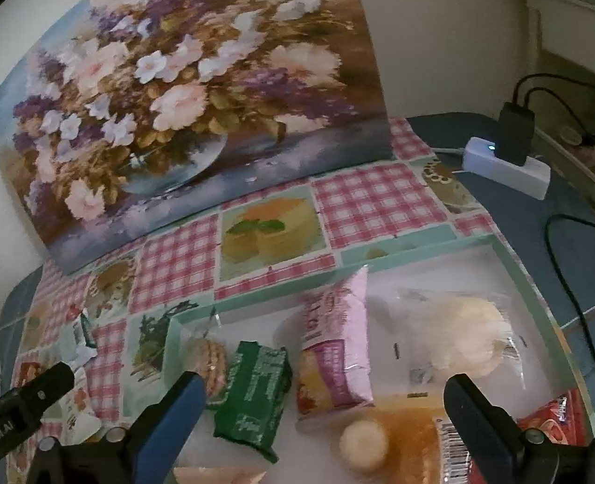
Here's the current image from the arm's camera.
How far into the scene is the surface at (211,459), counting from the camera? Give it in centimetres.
about 16.2cm
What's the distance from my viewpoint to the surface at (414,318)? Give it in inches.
about 7.5in
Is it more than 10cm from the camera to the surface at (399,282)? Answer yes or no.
yes
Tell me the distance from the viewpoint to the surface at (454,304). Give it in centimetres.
about 16.0cm
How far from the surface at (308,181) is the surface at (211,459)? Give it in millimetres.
about 316mm
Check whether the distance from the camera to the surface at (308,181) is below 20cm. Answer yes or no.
no
